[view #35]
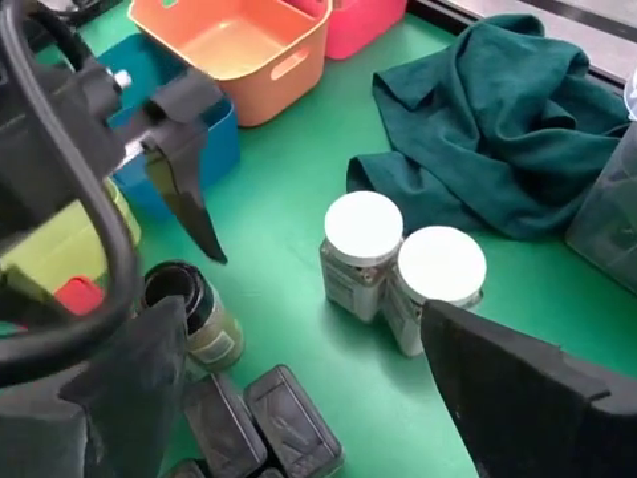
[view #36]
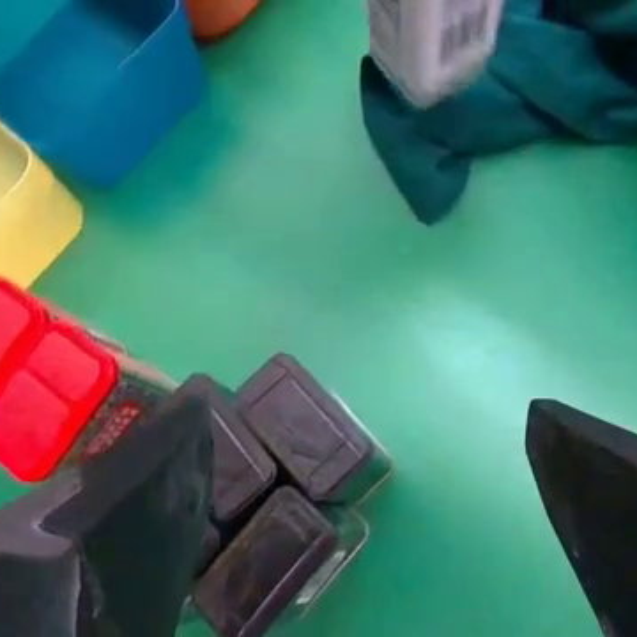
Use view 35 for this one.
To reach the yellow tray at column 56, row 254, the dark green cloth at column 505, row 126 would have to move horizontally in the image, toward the left.
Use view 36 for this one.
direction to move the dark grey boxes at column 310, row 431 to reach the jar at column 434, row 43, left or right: right
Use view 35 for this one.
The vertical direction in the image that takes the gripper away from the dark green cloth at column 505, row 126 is down.
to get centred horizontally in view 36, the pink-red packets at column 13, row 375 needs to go right.
